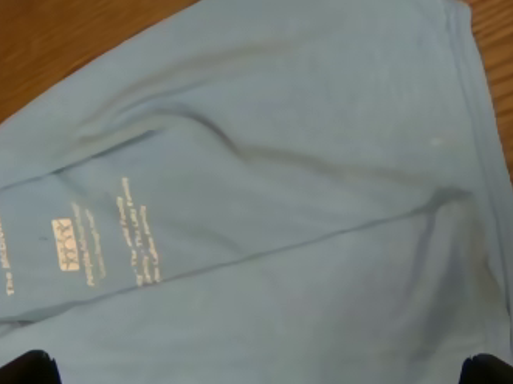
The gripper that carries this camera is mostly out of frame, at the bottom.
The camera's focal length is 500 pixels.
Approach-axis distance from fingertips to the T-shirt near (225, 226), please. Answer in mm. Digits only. 244
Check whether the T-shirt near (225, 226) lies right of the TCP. no
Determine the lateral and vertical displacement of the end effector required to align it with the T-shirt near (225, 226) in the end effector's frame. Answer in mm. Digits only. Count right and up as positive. -24, -97
